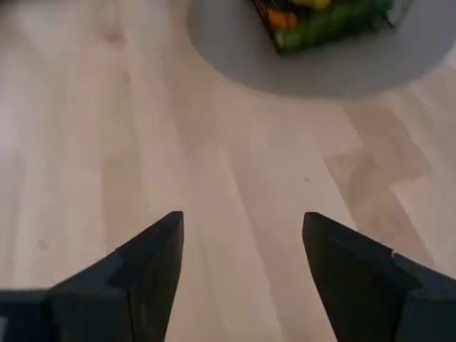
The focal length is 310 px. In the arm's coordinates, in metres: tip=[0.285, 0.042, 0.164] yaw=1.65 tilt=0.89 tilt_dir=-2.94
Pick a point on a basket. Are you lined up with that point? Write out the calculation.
Basket: pixel (306, 24)
Where the gripper would land if it went straight down: (263, 294)
Gap right in the image ≈ 0.071 m
Gap up in the image ≈ 0.293 m
Image right, in the arm's axes = (cos(yaw), sin(yaw)) = (cos(1.65), sin(1.65)) = (-0.079, 0.997)
Image up, in the arm's axes = (-sin(yaw), cos(yaw)) = (-0.997, -0.079)
Move = gap right · image right + gap up · image up = 0.071 · (-0.079, 0.997) + 0.293 · (-0.997, -0.079) = (-0.298, 0.048) m
Target = tip + move = (0.285, 0.042) + (-0.298, 0.048) = (-0.013, 0.090) m
Distance to move = √((-0.298)² + 0.048²) = 0.302 m
Lined up (within 0.02 m)? 0.302 ≥ 0.02, so no
